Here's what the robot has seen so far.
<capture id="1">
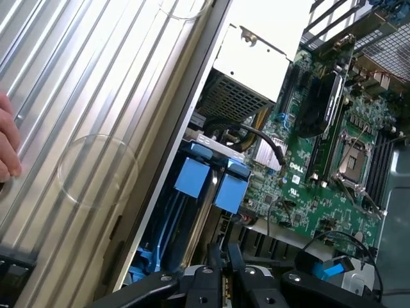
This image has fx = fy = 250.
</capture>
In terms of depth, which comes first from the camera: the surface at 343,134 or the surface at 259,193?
surface at 259,193
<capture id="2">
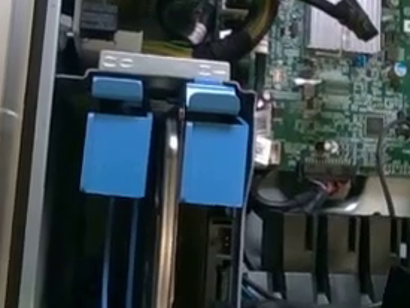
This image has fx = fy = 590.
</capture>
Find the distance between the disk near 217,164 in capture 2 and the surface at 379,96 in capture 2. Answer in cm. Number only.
19.6
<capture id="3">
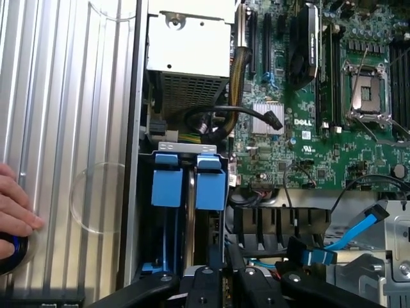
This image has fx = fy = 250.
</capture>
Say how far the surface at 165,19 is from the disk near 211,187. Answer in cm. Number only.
13.0
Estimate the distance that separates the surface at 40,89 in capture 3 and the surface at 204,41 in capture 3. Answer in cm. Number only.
26.0
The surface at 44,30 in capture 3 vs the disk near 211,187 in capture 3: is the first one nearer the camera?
no
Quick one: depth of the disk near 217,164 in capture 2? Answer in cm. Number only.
18.9
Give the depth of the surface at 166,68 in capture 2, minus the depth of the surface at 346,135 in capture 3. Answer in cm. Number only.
-16.7
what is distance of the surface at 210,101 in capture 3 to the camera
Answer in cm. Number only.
24.3
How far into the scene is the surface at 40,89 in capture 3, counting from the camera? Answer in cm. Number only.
33.1
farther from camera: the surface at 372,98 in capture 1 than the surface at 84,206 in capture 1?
yes
